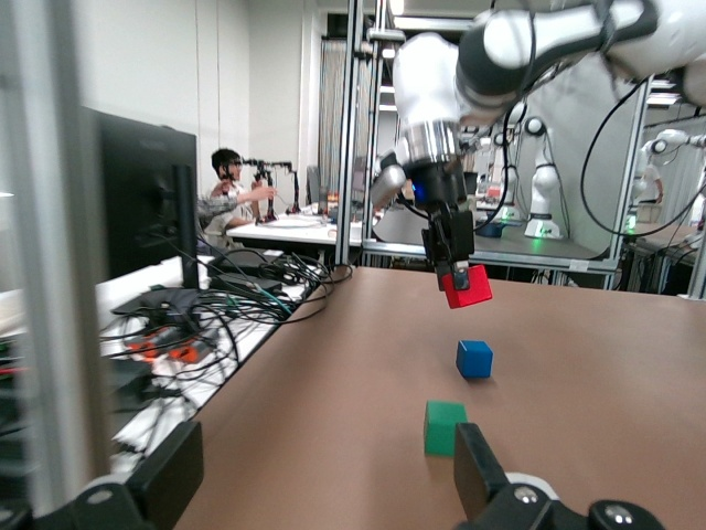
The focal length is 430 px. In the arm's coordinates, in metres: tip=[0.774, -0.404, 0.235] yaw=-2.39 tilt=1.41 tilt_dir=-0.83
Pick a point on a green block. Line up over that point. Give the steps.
Green block: pixel (442, 416)
Spot straight below the gripper: below the image
Error right in the image ≈ 0.128 m
Error up in the image ≈ 0.330 m
Image right, in the arm's axes = (cos(yaw), sin(yaw)) = (cos(-2.39), sin(-2.39)) = (-0.731, -0.683)
Image up, in the arm's axes = (-sin(yaw), cos(yaw)) = (0.683, -0.731)
Move = error right × image right + error up × image up = 0.128 × (-0.731, -0.683) + 0.330 × (0.683, -0.731) = (0.132, -0.329) m
Goal = tip + move = (0.774, -0.404) + (0.132, -0.329) = (0.906, -0.733) m
Length of the move = √(0.132² + (-0.329)²) = 0.354 m
Lined up already (within 0.02 m)? 0.354 ≥ 0.02, so no
